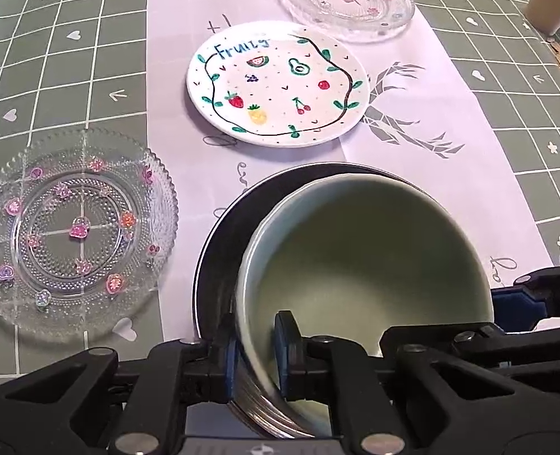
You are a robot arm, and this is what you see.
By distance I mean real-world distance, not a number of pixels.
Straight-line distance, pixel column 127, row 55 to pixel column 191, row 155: 133 millimetres.
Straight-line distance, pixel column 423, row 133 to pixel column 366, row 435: 309 millimetres.
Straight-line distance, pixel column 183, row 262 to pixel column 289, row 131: 124 millimetres.
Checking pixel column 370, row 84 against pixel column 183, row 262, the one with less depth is pixel column 183, row 262.
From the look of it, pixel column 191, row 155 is 296 millimetres from the camera.
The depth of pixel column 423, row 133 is 330 millimetres.
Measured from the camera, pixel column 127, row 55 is 337 millimetres away.
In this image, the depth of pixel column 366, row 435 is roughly 62 millimetres.
